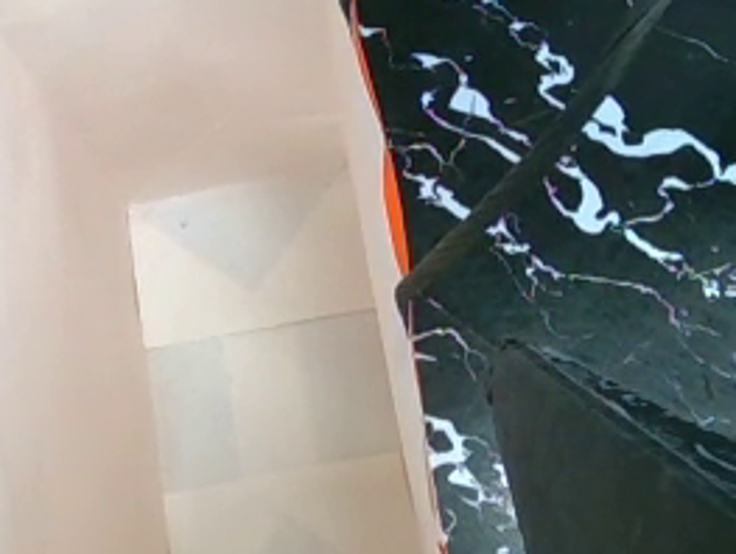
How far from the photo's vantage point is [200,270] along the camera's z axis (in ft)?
1.679

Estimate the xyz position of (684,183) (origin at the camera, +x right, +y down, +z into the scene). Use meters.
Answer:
(0.138, -0.043, 0.511)

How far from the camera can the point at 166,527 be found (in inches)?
18.94

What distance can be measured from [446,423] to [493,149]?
0.424 ft

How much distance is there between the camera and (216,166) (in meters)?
0.502

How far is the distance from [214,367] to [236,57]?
15.9 centimetres

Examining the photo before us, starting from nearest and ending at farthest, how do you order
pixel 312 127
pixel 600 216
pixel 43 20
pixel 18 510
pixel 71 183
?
1. pixel 18 510
2. pixel 43 20
3. pixel 71 183
4. pixel 312 127
5. pixel 600 216

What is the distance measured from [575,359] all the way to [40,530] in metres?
0.258

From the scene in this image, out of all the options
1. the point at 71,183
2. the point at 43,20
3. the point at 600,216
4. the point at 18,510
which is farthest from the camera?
the point at 600,216

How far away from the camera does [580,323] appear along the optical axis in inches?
19.57

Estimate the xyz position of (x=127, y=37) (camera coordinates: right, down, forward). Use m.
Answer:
(-0.084, -0.084, 0.371)

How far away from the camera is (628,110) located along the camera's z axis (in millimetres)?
522

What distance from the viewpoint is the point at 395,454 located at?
48.5 centimetres

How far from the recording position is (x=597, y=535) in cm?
11.9

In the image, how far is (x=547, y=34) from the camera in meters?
0.535

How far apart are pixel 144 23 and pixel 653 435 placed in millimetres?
293

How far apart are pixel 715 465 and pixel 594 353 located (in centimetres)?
39.5

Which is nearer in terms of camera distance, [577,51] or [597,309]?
[597,309]

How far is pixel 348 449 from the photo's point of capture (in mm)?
487

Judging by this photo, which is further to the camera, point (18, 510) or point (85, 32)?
point (85, 32)

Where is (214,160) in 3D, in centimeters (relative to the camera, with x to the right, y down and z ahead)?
(-7.1, -5.4, 49.6)

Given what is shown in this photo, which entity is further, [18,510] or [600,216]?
[600,216]

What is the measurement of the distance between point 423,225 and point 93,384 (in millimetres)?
178
